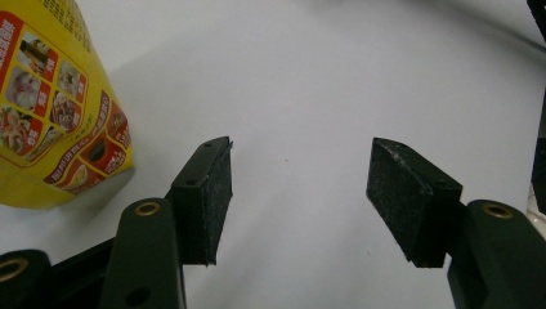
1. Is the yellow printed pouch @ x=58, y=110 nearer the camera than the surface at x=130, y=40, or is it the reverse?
yellow printed pouch @ x=58, y=110
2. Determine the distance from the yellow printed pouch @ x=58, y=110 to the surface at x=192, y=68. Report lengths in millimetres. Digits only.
122
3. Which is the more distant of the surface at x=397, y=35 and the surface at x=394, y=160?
surface at x=397, y=35
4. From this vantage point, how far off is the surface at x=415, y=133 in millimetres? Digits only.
231
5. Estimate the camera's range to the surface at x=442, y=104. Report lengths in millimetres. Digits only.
254
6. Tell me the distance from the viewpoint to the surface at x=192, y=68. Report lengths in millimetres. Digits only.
217
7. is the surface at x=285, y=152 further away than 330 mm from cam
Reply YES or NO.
NO
